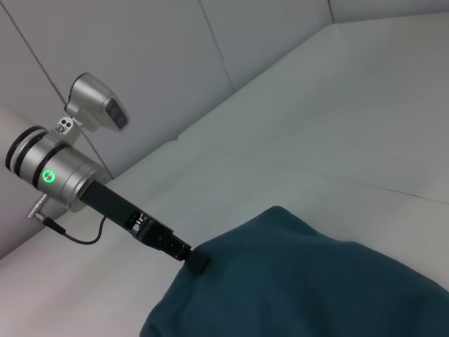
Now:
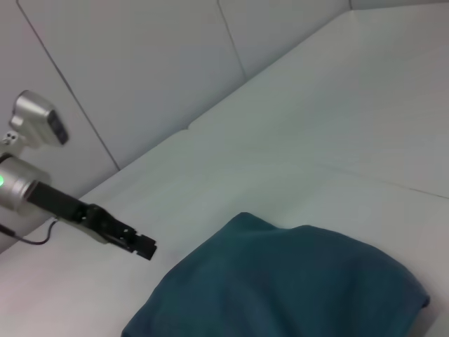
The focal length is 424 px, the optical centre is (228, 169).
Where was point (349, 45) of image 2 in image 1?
[332, 57]
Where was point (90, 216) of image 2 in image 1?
moved
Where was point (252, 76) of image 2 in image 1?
[240, 87]
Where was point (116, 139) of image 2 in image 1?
[107, 149]
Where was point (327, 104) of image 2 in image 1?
[311, 113]
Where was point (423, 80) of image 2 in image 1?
[400, 89]
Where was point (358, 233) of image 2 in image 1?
[339, 233]
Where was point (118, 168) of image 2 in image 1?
[109, 178]
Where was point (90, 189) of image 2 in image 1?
hidden
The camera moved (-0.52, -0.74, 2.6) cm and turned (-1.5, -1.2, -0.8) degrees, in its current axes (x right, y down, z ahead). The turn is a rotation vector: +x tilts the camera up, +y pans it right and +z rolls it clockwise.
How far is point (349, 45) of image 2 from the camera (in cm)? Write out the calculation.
In image 1: (332, 57)
Lens distortion: small
Corrected for the turn = (332, 57) rotated by (1.5, 1.2, 0.8) degrees = (344, 46)
Disparity in x = 344 - 349 = -5 px, too small to triangulate
Depth ≈ 96.9 cm
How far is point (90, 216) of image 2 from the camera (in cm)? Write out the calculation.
In image 1: it moved, so can't triangulate
Depth ≈ 45.7 cm
